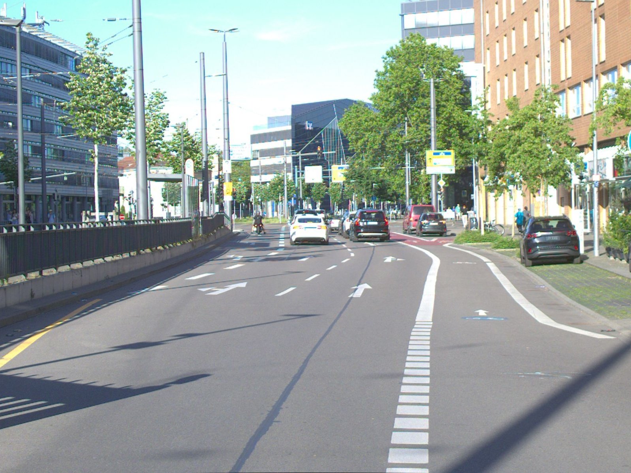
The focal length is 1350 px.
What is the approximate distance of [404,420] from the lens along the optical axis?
34.2ft

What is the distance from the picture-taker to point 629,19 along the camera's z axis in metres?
62.9

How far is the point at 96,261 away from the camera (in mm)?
29262

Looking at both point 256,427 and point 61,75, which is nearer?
point 256,427

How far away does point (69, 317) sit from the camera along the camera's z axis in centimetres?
2101

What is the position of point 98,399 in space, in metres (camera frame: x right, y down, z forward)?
(-1.83, 1.37, 11.40)

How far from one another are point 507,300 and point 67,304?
31.4ft

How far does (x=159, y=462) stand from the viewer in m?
8.52

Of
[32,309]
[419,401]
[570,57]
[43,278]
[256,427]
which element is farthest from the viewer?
[570,57]

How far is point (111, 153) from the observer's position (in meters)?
35.8

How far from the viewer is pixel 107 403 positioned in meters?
11.2

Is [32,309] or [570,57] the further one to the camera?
[570,57]

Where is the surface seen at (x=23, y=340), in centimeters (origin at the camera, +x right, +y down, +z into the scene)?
(-366, 129, 1688)

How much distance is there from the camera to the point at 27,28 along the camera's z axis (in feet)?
78.9

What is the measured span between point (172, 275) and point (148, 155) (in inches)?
498

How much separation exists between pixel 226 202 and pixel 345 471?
68.4 m

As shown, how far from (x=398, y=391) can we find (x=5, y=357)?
507cm

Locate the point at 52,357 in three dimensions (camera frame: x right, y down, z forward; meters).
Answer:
(-2.91, 1.33, 14.93)

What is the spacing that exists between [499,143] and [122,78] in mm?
34678

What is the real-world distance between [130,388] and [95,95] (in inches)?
965

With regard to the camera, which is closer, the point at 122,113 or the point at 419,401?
the point at 419,401

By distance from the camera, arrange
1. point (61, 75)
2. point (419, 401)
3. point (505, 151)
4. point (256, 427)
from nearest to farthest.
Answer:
point (256, 427)
point (419, 401)
point (61, 75)
point (505, 151)

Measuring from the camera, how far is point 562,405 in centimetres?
1135
